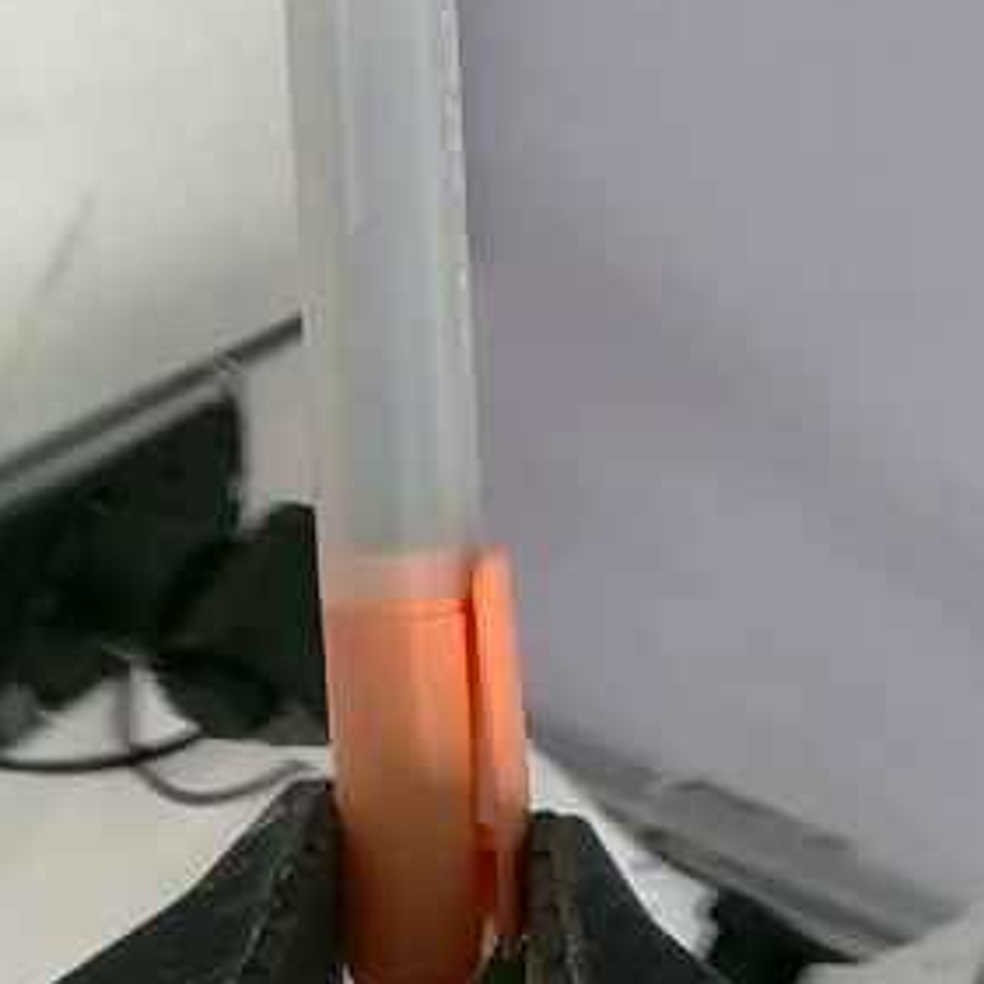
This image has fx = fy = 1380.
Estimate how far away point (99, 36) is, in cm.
48.4
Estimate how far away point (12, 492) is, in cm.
52.1
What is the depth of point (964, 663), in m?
0.717
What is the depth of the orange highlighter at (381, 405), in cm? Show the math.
Physical span ≈ 1.5 cm
Opposite edges: (314, 411), (474, 399)
Span in the image = sqrt((474 - 314)^2 + (411 - 399)^2) = 160 px
Depth = focal length * physical span / span in the image = 1380 * 1.5 / 160 = 12.9 cm
